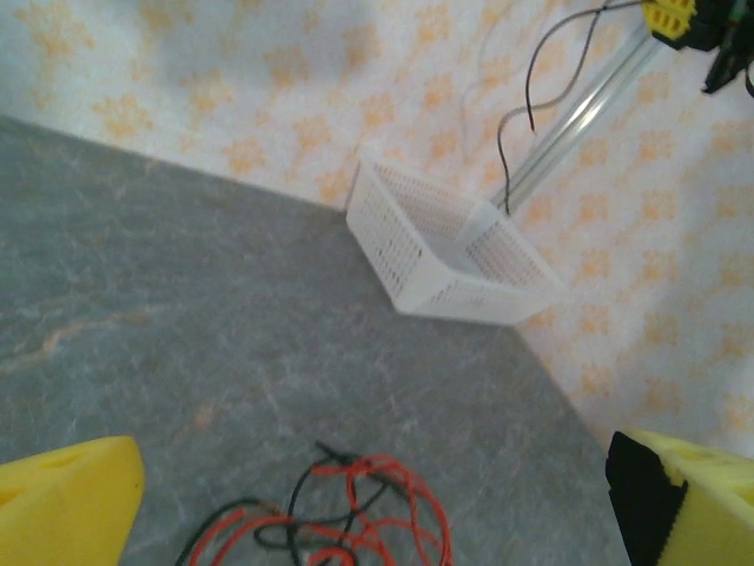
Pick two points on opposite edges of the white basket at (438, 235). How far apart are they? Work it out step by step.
Actual span ≈ 32.5 cm
Edges: (348, 217), (554, 301)
Span in pixels = √((554 - 348)² + (301 - 217)²) = 222 px
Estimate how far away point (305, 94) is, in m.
0.568
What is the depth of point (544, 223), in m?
0.826
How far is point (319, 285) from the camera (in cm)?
54.1
